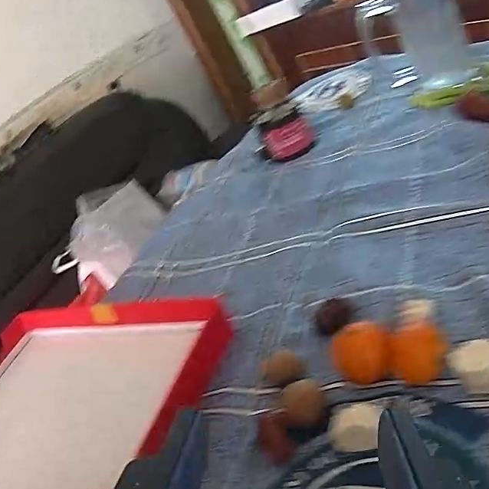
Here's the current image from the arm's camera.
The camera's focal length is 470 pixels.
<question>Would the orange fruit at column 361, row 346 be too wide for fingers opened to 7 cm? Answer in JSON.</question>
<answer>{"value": false}</answer>
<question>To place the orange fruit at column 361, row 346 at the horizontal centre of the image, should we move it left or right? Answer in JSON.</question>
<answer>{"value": "left"}</answer>
